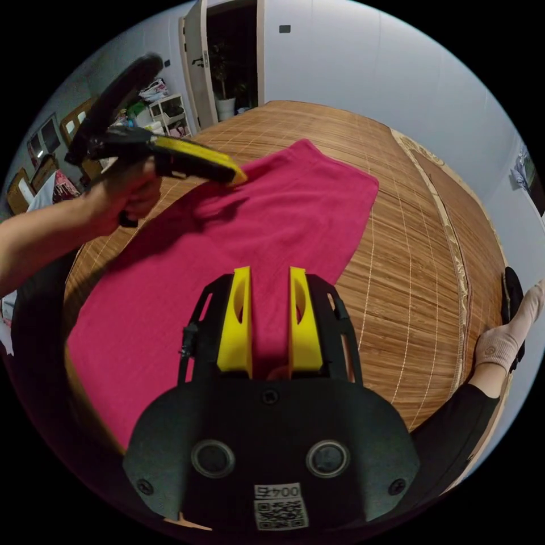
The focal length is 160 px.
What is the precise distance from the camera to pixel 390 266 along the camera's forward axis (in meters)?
0.22

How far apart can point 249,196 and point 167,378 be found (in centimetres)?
31.5

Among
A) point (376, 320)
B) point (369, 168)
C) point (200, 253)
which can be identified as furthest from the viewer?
point (369, 168)

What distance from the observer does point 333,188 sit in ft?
0.90

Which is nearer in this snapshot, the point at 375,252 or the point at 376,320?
the point at 376,320

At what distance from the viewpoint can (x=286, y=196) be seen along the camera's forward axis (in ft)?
0.84

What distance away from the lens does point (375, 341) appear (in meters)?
0.18

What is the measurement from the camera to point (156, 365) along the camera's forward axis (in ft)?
0.53

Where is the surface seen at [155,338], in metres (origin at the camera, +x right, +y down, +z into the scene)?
(-0.159, 0.085, 0.174)

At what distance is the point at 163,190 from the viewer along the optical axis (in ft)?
1.01

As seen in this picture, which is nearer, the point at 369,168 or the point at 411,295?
the point at 411,295

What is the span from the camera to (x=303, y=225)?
238 mm

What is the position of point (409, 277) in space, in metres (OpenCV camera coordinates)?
(0.241, 0.002, 0.212)

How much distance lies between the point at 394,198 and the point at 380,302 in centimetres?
28.9

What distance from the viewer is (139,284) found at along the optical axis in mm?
203

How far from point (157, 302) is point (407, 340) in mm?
374

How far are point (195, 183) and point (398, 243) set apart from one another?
45.7 centimetres

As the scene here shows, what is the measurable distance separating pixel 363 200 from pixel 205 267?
1.037 ft

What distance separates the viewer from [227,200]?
0.26 metres

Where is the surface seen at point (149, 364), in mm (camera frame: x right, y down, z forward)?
(-169, 122, 159)

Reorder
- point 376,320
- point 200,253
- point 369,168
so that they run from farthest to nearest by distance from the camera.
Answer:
1. point 369,168
2. point 200,253
3. point 376,320

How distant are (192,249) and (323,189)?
0.26 m

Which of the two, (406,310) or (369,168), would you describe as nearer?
(406,310)
